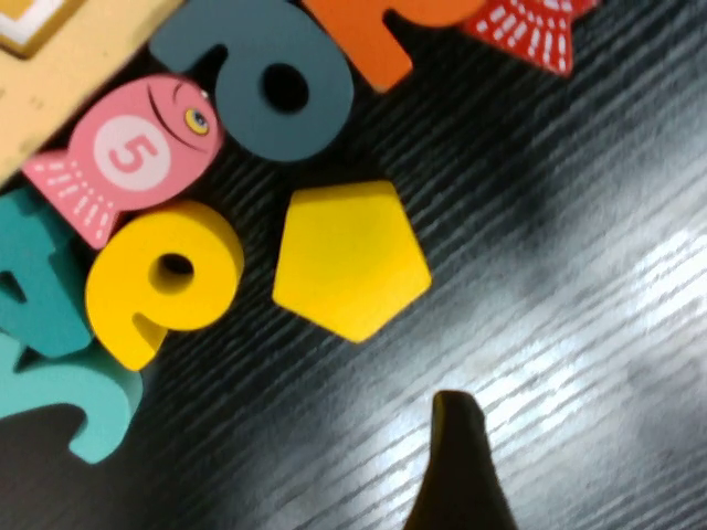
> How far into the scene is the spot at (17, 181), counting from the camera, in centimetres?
Somewhere near 14.8 centimetres.
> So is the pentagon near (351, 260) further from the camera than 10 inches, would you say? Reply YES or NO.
NO
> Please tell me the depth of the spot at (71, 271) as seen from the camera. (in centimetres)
It's roughly 15.5 centimetres from the lens.
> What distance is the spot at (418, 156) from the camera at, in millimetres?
153 millimetres or so.
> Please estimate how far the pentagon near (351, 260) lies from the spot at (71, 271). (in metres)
Around 0.064 metres.
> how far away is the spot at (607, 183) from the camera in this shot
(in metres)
0.154 metres, roughly.
